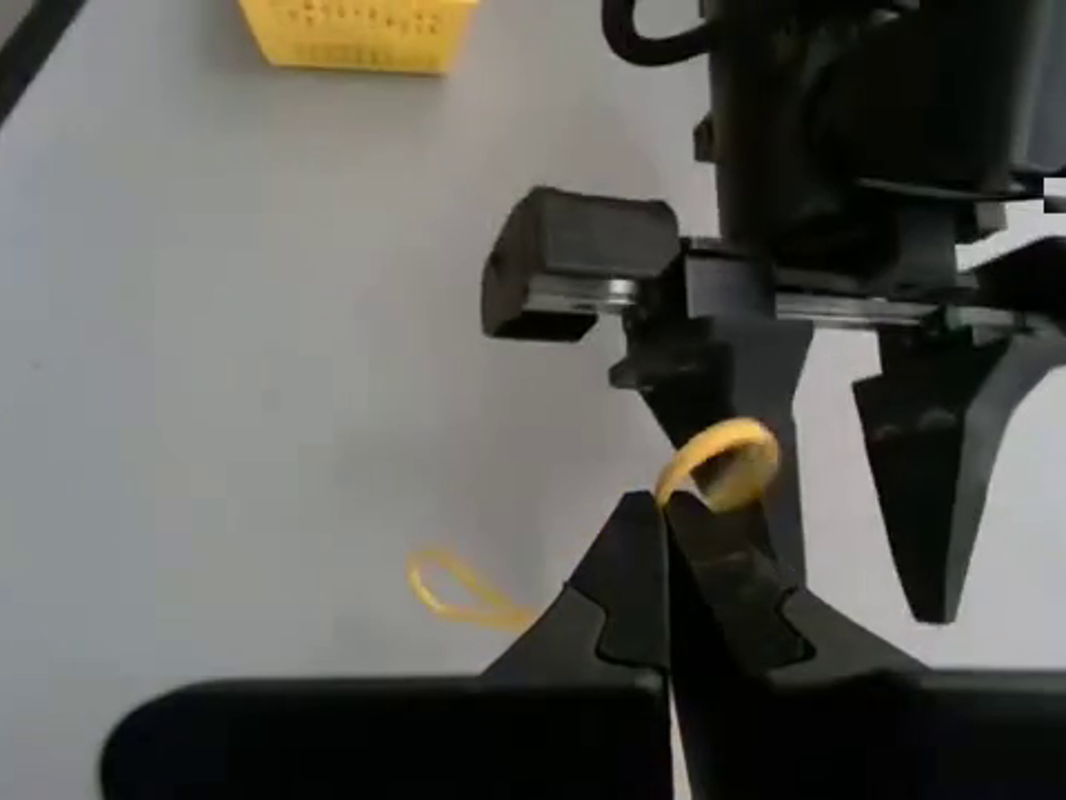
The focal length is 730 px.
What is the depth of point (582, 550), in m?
0.28
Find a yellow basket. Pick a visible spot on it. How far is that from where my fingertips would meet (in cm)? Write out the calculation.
Where the fingertips would meet: at (663, 529), depth ≈ 10.9 cm
Yellow basket: at (332, 34), depth ≈ 33.5 cm
Forward = object depth - fingertip depth = 33.5 - 10.9 = 22.6 cm
Right of the fingertips ≈ -13.2 cm
Down from the fingertips ≈ -19.1 cm
Total distance = sqrt(forward^2 + right^2 + down^2) = sqrt(22.6^2 + (-13.2)^2 + (-19.1)^2) = 32.4 cm
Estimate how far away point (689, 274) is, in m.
0.14
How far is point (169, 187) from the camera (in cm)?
31.0
